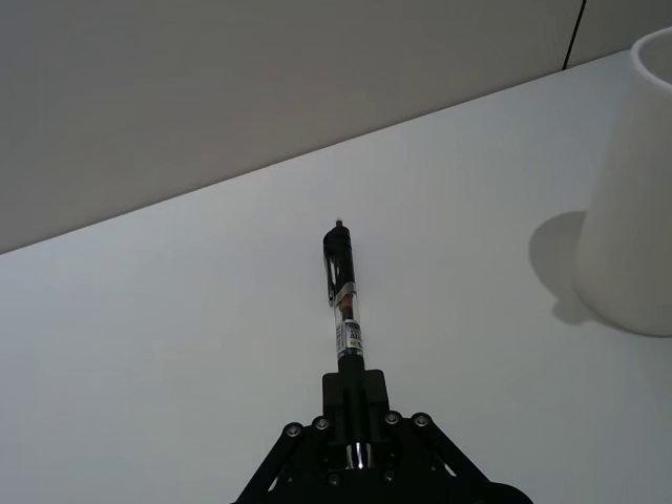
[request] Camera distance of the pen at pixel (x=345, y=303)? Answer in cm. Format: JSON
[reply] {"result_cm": 19.5}
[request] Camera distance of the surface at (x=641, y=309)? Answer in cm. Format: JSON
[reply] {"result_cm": 18.2}
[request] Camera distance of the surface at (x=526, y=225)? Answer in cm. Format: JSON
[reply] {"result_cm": 25.4}
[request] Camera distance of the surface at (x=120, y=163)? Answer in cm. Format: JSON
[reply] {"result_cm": 25.6}
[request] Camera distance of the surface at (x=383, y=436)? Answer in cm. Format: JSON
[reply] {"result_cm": 14.4}
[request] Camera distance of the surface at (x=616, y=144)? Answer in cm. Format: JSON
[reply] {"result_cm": 16.3}
